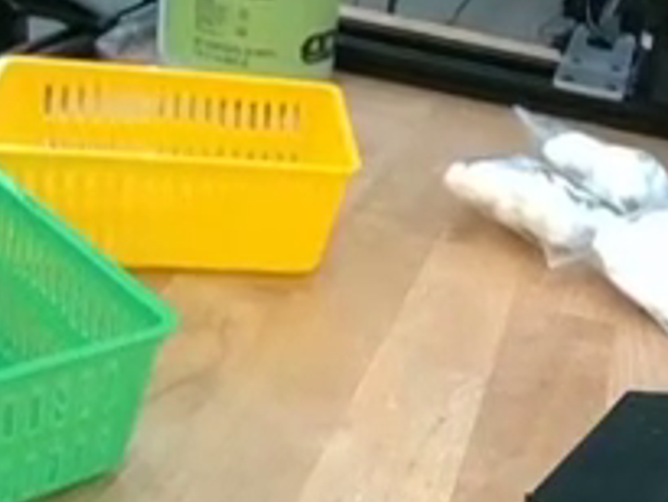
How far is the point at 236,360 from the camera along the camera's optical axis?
0.431 metres

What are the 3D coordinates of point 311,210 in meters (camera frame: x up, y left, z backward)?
(0.018, 0.007, -0.471)

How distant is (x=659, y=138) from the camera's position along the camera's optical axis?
710mm

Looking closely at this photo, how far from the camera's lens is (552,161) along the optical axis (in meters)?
0.573

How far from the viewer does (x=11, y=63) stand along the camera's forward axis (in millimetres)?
536

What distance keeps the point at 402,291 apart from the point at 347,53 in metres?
0.316

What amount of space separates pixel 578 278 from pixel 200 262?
17.6 centimetres

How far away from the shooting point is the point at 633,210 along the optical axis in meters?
0.535

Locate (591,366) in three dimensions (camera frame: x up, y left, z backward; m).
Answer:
(-0.050, -0.109, -0.443)

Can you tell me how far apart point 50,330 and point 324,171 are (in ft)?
0.408

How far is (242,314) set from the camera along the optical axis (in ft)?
1.511

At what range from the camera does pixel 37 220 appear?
1.306ft

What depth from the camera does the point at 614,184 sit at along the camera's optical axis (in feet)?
1.799

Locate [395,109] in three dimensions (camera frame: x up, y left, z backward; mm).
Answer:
(92, -42, -700)

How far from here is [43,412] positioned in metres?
0.336

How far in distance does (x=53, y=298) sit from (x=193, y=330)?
0.220 feet

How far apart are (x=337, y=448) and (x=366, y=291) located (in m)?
0.114
